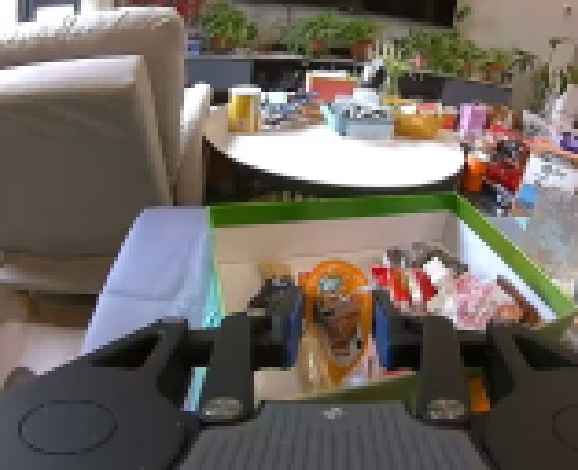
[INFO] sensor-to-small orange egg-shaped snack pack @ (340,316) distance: 0.143 m.
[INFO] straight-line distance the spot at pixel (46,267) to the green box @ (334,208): 0.803 m.
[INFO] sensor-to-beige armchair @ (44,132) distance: 0.473 m.
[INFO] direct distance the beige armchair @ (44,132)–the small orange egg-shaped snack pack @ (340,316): 0.542 m.
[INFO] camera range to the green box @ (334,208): 0.379 m.
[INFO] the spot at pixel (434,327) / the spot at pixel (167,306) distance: 0.286 m.
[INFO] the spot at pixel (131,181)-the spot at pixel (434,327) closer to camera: The spot at pixel (434,327).
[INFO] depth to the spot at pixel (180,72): 0.602 m.
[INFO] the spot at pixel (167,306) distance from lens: 0.334 m.
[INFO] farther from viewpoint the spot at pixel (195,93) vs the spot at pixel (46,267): The spot at pixel (195,93).
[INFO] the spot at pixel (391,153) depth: 0.948 m.
